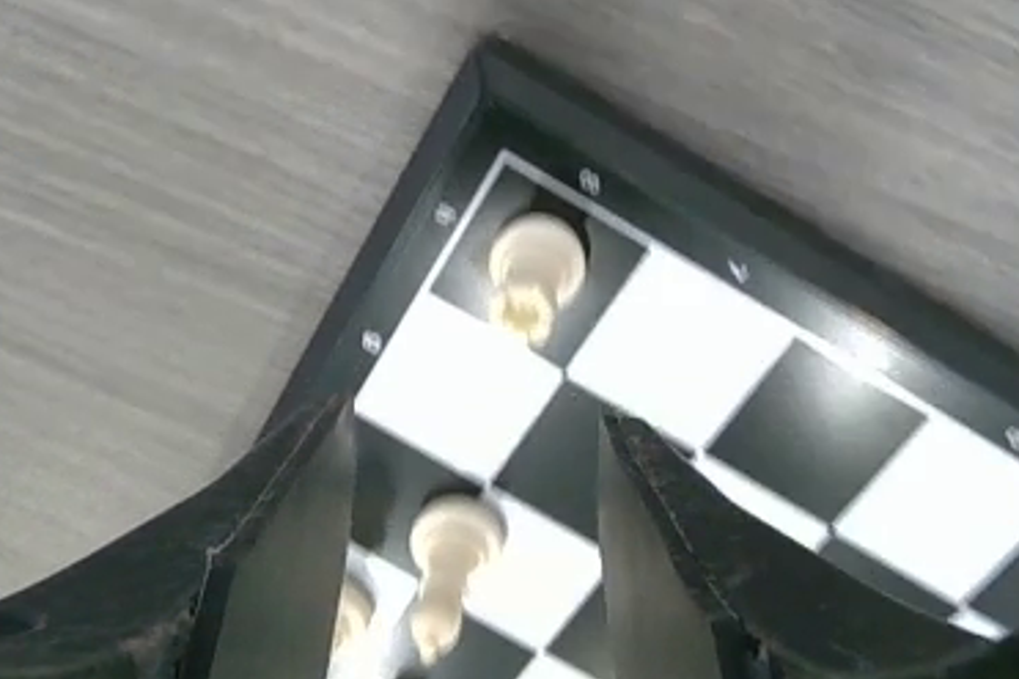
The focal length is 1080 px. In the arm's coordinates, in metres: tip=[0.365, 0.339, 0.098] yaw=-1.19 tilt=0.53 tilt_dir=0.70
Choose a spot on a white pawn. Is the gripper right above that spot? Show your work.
White pawn: at (460, 531)
Spot straight below the gripper: (520, 317)
Gap right in the picture ≈ -0.015 m
Gap up in the picture ≈ -0.056 m
Picture right, in the arm's axes = (cos(yaw), sin(yaw)) = (cos(-1.19), sin(-1.19)) = (0.372, -0.928)
Picture up, in the arm's axes = (-sin(yaw), cos(yaw)) = (0.928, 0.372)
Move = gap right × picture right + gap up × picture up = -0.015 × (0.372, -0.928) + (-0.056) × (0.928, 0.372) = (-0.058, -0.007) m
Target = tip + move = (0.365, 0.339) + (-0.058, -0.007) = (0.307, 0.332) m
Distance to move = √((-0.058)² + (-0.007)²) = 0.058 m
Lined up (within 0.02 m)? 0.058 ≥ 0.02, so no
